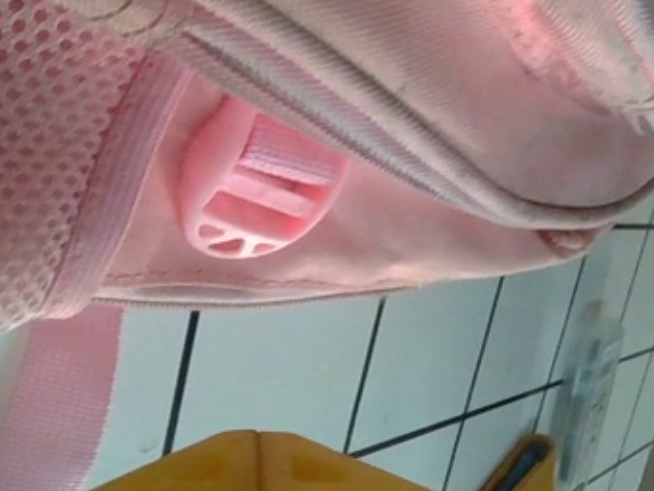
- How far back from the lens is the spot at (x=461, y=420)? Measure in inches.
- It's 15.7 inches away.
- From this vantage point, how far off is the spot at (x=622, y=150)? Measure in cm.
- It's roughly 19.8 centimeters from the lens.
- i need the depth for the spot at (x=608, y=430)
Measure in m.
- 0.606 meters or so.
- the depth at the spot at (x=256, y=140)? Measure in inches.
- Roughly 5.6 inches.
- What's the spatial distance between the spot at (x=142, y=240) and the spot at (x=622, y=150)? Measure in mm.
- About 124 millimeters apart.
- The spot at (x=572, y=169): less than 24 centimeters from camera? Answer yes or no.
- yes
